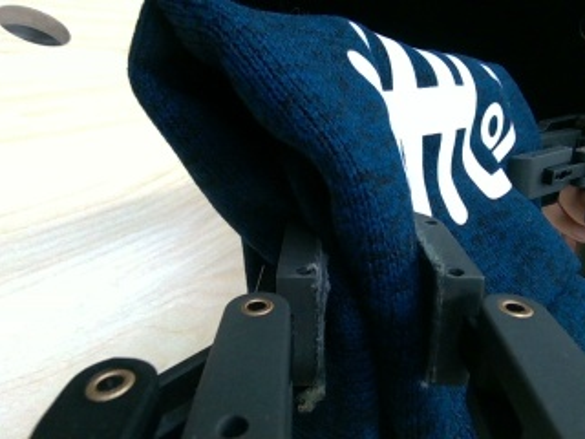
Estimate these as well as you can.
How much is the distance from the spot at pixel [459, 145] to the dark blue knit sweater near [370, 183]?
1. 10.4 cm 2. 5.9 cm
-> 1
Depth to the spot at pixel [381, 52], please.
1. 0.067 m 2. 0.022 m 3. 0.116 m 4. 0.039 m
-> 3
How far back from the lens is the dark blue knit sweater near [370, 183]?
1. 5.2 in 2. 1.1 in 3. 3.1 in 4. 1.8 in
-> 3
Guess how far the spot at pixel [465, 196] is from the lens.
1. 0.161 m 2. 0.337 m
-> 1
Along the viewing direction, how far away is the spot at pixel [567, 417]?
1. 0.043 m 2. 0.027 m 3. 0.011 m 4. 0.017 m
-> 1
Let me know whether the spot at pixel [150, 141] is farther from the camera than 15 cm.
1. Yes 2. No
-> 1
